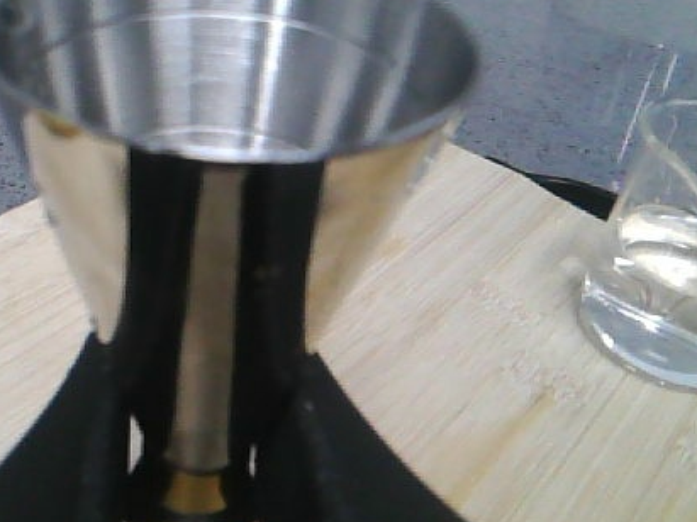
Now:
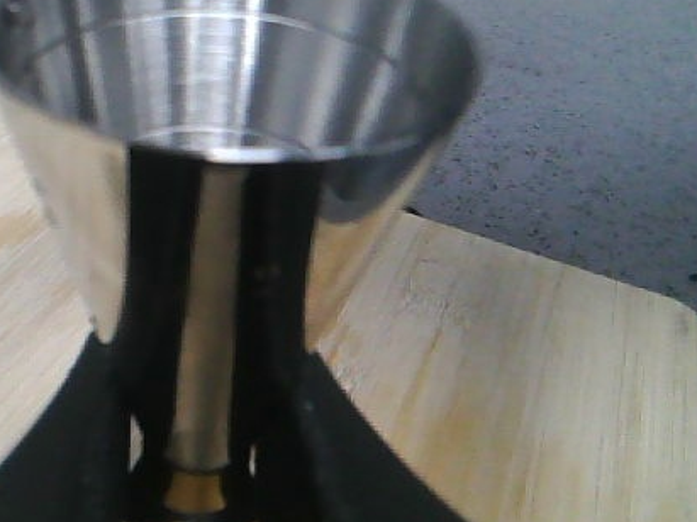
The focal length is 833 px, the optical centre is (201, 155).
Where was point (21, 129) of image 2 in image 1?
moved
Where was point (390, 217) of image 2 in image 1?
moved
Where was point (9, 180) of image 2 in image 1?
hidden
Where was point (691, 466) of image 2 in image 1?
out of view
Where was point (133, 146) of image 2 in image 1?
moved
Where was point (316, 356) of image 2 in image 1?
on the gripper
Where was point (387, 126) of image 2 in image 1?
moved
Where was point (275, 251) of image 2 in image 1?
on the gripper
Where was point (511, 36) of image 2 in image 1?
out of view
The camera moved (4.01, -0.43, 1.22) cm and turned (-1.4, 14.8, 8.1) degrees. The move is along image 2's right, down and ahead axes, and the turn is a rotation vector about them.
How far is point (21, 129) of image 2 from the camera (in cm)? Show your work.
Same point in image 1: it moved, so can't triangulate
Depth ~ 7.7 cm
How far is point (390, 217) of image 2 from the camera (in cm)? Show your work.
Same point in image 1: it moved, so can't triangulate
Depth ~ 8.1 cm
